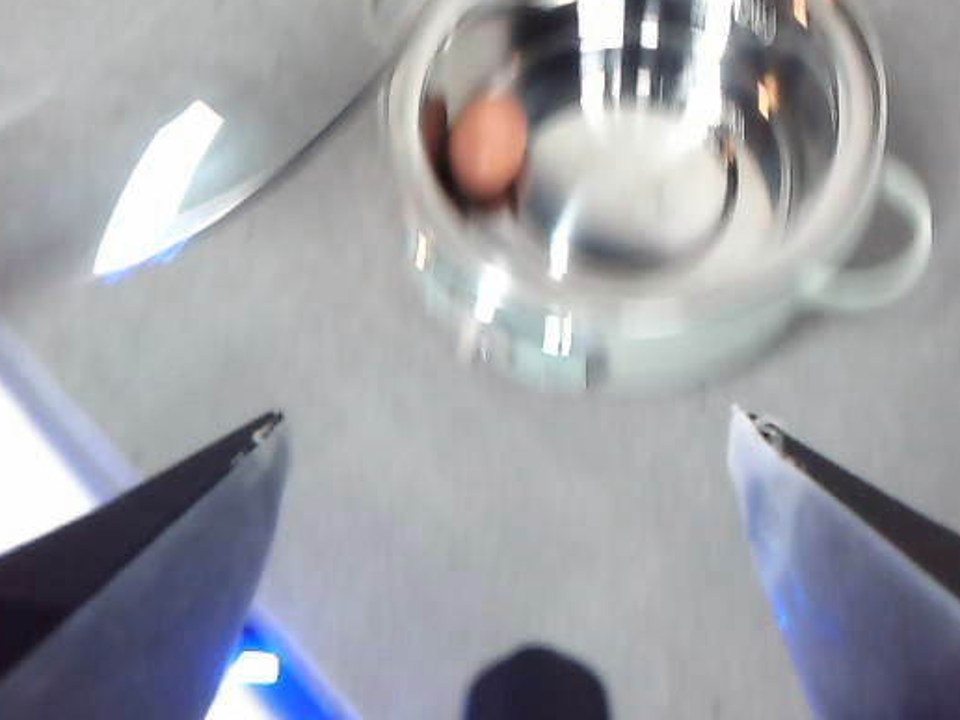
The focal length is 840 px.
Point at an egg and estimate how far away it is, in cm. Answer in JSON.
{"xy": [488, 134], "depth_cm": 44.6}
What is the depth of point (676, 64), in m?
0.47
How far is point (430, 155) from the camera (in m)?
0.41
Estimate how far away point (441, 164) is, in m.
0.43
